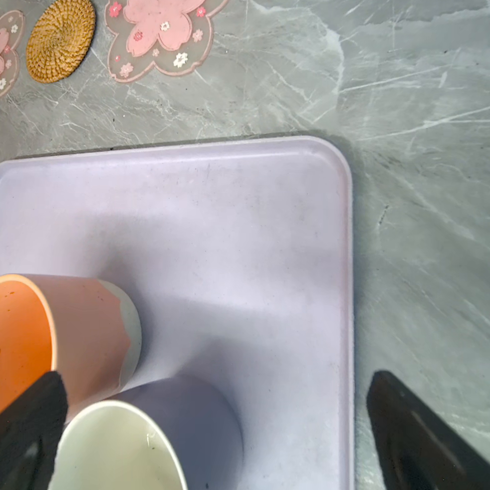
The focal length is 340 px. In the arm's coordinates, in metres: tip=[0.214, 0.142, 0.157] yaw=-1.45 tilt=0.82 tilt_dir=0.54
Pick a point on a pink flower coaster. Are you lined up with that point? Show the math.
Pink flower coaster: at (162, 7)
Spot straight below the gripper: (306, 336)
Gap right in the image ≈ -0.124 m
Gap up in the image ≈ 0.287 m
Image right, in the arm's axes = (cos(yaw), sin(yaw)) = (cos(-1.45), sin(-1.45)) = (0.121, -0.993)
Image up, in the arm's axes = (-sin(yaw), cos(yaw)) = (0.993, 0.121)
Move = gap right × image right + gap up × image up = -0.124 × (0.121, -0.993) + 0.287 × (0.993, 0.121) = (0.270, 0.158) m
New position = tip + move = (0.214, 0.142) + (0.270, 0.158) = (0.484, 0.300) m
Distance to move = √(0.270² + 0.158²) = 0.313 m
Lined up (within 0.02 m)? 0.313 ≥ 0.02, so no
